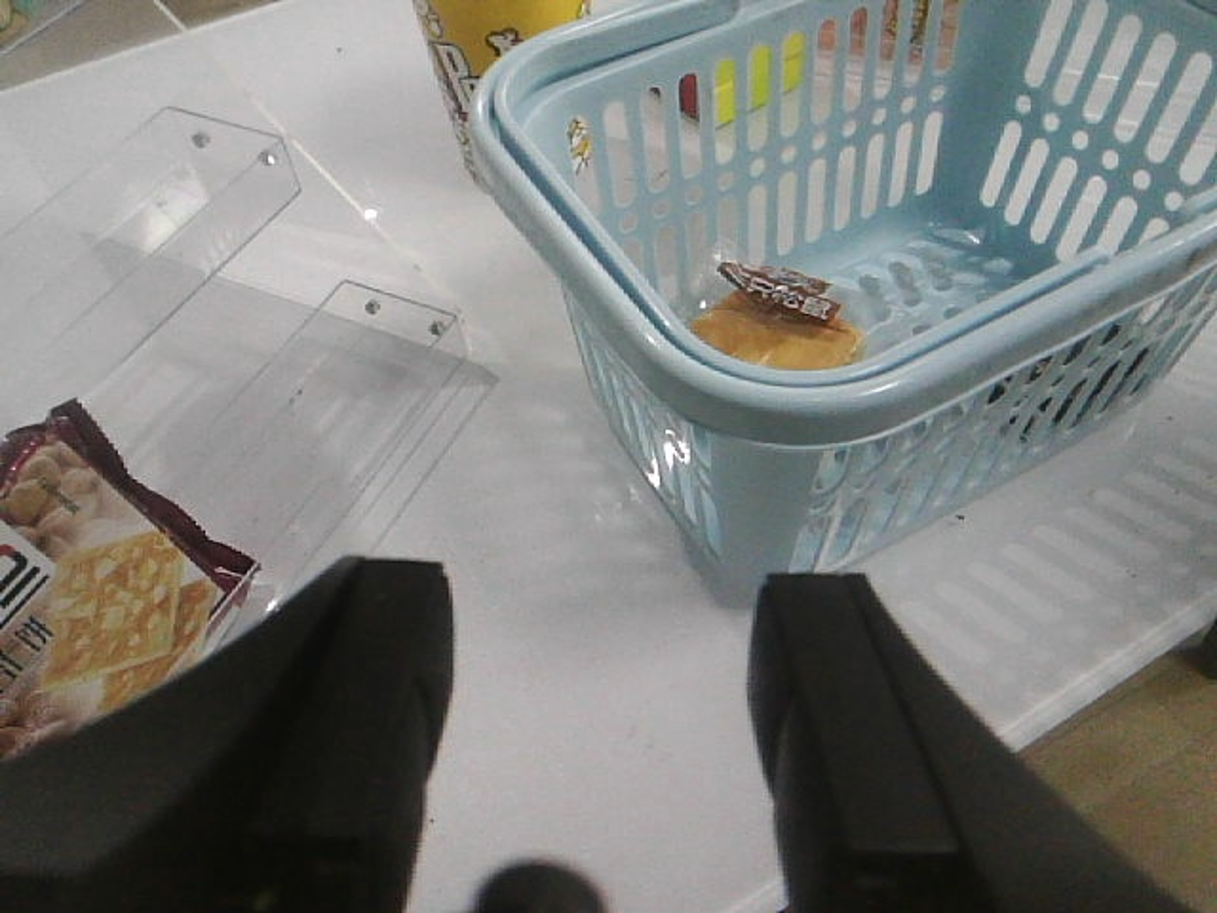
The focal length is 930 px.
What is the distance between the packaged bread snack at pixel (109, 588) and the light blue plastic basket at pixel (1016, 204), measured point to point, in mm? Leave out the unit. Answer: 491
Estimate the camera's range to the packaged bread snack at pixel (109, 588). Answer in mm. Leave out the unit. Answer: 369
